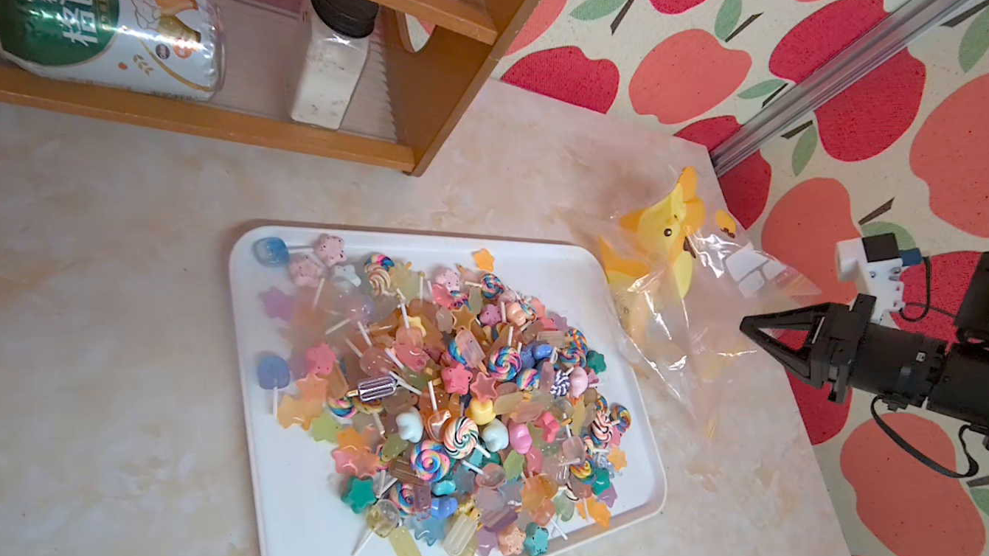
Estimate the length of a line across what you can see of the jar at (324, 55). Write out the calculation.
True size ≈ 4.4 cm
Edge pixels: (298, 49), (363, 65)
Size in the image = √((363 − 298)² + (65 − 49)²) = 67 px
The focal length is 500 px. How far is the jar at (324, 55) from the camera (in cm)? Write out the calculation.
Distance = focal length × true size ÷ size in the image = 500 × 4.4 ÷ 67 = 32.8 cm
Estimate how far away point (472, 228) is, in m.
0.485
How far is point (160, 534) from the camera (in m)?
0.286
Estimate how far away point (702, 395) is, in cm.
58.7
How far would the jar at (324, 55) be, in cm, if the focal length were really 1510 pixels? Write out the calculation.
Distance = focal length × true size ÷ size in the image = 1510 × 4.4 ÷ 67 = 99.2 cm
